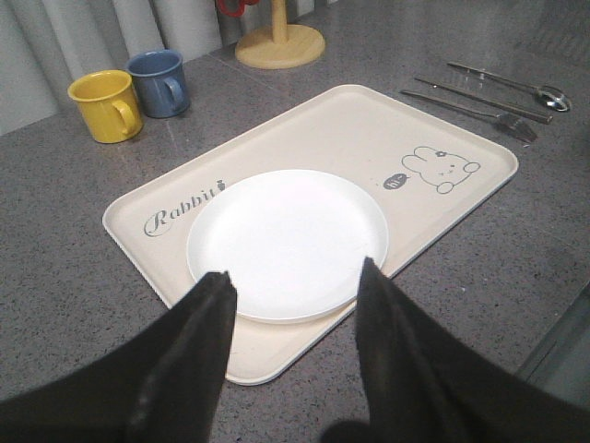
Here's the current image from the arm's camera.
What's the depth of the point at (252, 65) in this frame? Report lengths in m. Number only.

0.716

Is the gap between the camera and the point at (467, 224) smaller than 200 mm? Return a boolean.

false

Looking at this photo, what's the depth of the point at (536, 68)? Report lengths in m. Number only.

0.642

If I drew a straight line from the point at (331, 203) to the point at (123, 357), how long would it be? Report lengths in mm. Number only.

384

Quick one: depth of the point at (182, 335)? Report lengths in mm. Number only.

85

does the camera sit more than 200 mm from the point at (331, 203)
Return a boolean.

true

